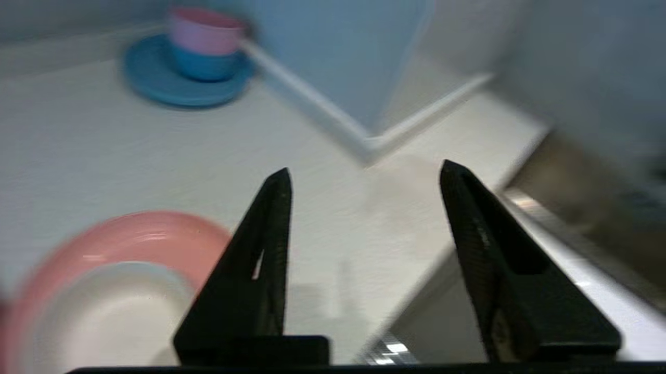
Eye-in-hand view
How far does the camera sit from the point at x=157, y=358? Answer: Somewhere near 0.292 metres.
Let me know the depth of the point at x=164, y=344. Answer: Somewhere near 0.299 metres.
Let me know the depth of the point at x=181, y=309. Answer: Around 0.320 metres.
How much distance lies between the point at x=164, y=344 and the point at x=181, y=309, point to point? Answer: Roughly 0.032 metres.
